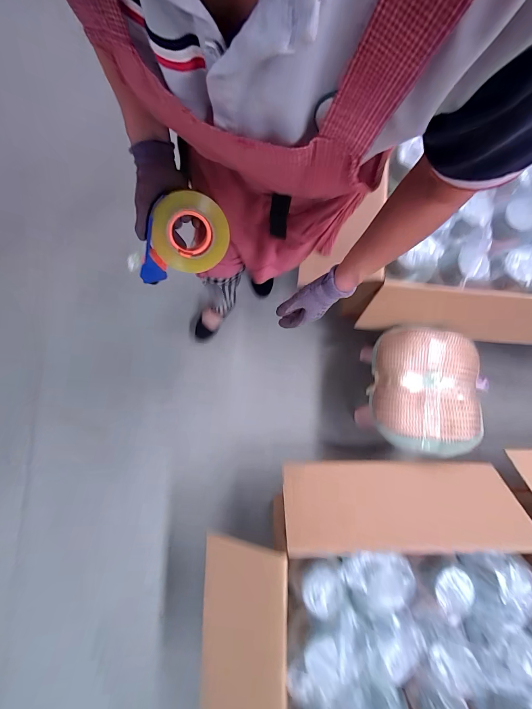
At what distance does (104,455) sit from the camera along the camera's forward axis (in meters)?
1.15

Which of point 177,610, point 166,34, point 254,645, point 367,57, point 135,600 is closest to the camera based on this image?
point 367,57

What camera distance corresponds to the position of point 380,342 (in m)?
1.04

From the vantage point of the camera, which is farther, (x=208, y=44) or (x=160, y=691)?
(x=160, y=691)

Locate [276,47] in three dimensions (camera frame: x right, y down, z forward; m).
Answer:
(0.005, -0.152, 0.148)

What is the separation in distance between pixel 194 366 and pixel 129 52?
1119mm

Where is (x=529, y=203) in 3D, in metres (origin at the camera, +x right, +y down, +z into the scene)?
(0.796, -0.457, 0.905)

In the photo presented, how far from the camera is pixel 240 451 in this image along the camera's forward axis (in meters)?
1.20

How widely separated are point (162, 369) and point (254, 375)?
39.5 centimetres

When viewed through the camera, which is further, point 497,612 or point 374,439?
point 374,439

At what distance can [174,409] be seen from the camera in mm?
1246

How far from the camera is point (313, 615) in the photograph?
73.4cm

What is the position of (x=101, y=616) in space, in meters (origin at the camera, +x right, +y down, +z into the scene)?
(-0.600, 0.960, 1.095)

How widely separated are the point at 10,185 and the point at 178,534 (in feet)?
5.65

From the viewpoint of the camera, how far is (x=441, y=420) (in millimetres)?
940

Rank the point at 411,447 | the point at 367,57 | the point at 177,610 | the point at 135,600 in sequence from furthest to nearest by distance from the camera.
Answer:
the point at 135,600 → the point at 177,610 → the point at 411,447 → the point at 367,57

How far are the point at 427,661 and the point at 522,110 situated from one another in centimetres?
108.3

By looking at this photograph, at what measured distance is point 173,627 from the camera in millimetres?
1033

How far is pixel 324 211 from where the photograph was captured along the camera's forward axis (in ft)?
1.88

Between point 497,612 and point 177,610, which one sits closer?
point 497,612

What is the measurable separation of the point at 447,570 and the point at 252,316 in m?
1.03

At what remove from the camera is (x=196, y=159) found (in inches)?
20.25

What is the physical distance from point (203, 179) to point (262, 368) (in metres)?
0.84
